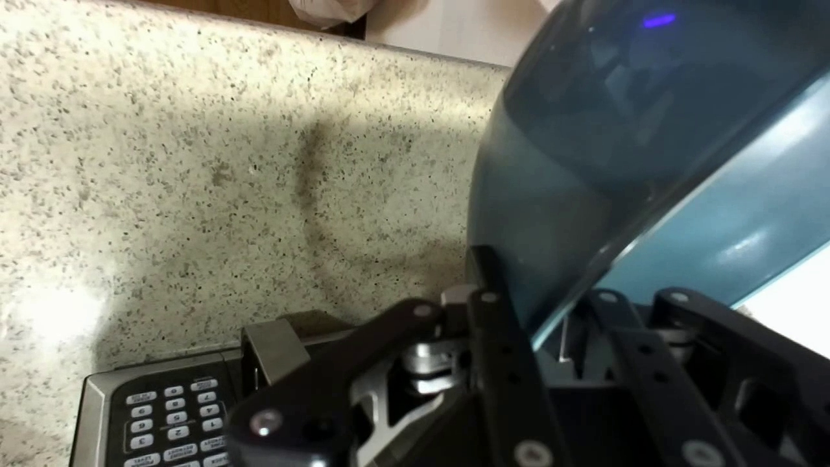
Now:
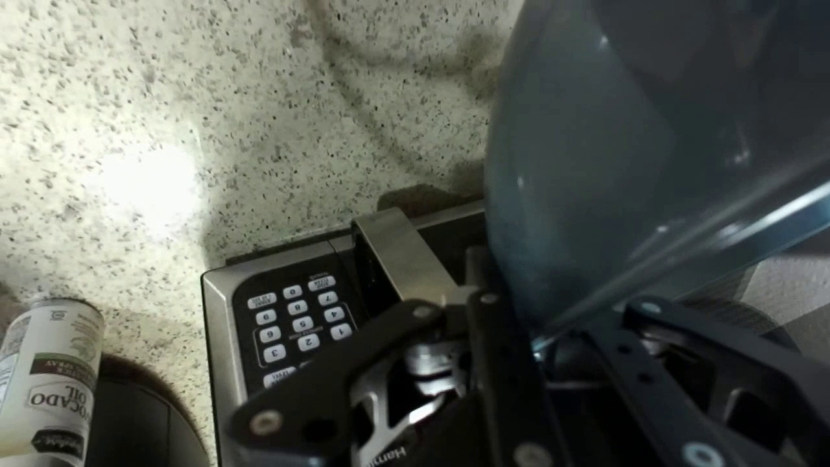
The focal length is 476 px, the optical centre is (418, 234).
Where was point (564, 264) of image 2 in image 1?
moved
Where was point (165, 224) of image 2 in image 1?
[62, 326]
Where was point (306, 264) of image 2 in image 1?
[193, 370]
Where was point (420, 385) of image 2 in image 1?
moved
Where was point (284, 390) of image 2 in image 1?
on the gripper
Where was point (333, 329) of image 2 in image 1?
[205, 423]
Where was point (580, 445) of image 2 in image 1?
on the gripper
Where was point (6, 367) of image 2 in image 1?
out of view
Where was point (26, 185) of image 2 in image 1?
out of view
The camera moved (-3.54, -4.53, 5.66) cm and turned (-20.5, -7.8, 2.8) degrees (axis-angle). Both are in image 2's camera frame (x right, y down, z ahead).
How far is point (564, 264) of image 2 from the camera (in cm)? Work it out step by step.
Match in image 1: it moved, so can't triangulate
Estimated depth ≈ 11.9 cm
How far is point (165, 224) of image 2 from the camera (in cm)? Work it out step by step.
Match in image 1: (62, 326)
Lens distortion: small
Corrected for the turn = (62, 326) rotated by (20.5, 7.8, -2.8) degrees = (157, 167)
Disparity in y = 167 - 224 = -57 px
Pixels from centre = 167 - 234 = -67 px
Depth = (focal length × move down - pixels from centre × move ahead) / disparity = (476 × (-4.53) - (-67) × 5.66) / (-57) = (-2156.28 - (-379.22)) / (-57) = -1777.06 / (-57) = 31.2 cm
